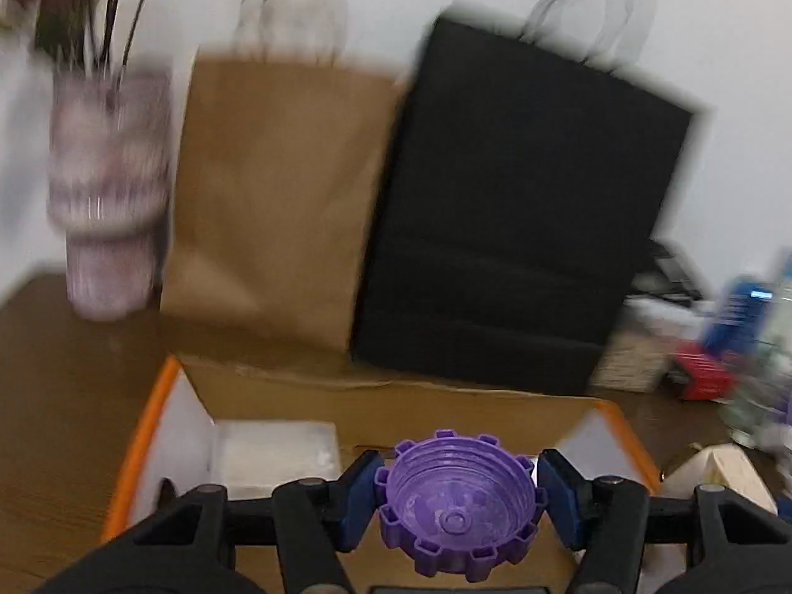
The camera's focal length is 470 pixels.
Give the depth of the white charger block at x=258, y=454 relative to the camera. Reply in plain English.
=> The distance between the lens and the white charger block at x=258, y=454 is 26.7 cm.
narrower than 7 cm, the purple toothed cap at x=463, y=505?
=> Yes.
